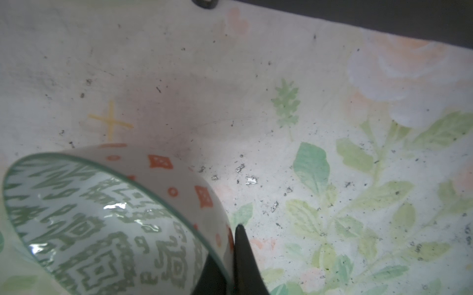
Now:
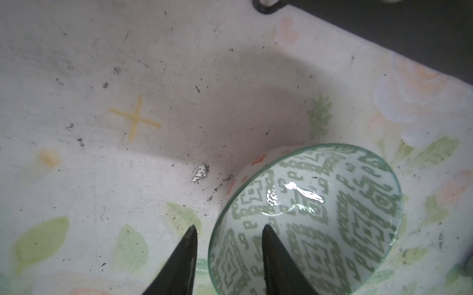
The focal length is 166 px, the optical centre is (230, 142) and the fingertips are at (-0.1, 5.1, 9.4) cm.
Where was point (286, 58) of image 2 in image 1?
[240, 48]
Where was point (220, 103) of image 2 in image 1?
[181, 100]
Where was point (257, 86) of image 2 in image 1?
[214, 80]
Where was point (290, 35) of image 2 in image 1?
[240, 25]
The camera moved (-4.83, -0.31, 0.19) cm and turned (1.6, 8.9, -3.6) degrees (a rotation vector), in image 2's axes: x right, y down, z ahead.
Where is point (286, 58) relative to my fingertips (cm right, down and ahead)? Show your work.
In image 1: (240, 48)
Lens distortion: small
With the camera's turn undone = (240, 48) rotated by (-1.6, -8.9, 3.6) degrees = (220, 54)
Shift in x = 220 - 286 = -66 px
Pixels from centre = 220 - 230 = -10 px
Depth = (focal length · move right - pixels from centre · move ahead) / shift = (166 · (-4.83) - (-10) · 0.19) / (-66) = (-801.78 - (-1.9)) / (-66) = -799.88 / (-66) = 12.1 cm
Right of the camera ≈ 4.1 cm
Down from the camera ≈ -5.7 cm
Offset = (right, down, depth) - fingertips = (4.1, -5.7, 12.1) - (-0.1, 5.1, 9.4) = (4.2, -10.8, 2.7) cm
Between the fingers? no
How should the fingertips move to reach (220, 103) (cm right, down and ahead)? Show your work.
In image 1: (181, 100)
Lens distortion: small
With the camera's turn undone = (181, 100) rotated by (-1.6, -8.9, 3.6) degrees = (155, 99)
Shift in x = 155 - 220 = -65 px
Pixels from centre = 155 - 230 = -75 px
Depth = (focal length · move right - pixels from centre · move ahead) / shift = (166 · (-4.83) - (-75) · 0.19) / (-65) = (-801.78 - (-14.25)) / (-65) = -787.53 / (-65) = 12.1 cm
Right of the camera = (x - centre x) · depth / focal length = (220 - 230) · 12.1 / 166 = -0.7 cm
Down from the camera = (y - centre y) · depth / focal length = (103 - 142) · 12.1 / 166 = -2.8 cm
Offset = (right, down, depth) - fingertips = (-0.7, -2.8, 12.1) - (-0.1, 5.1, 9.4) = (-0.6, -7.9, 2.7) cm
Between the fingers? no
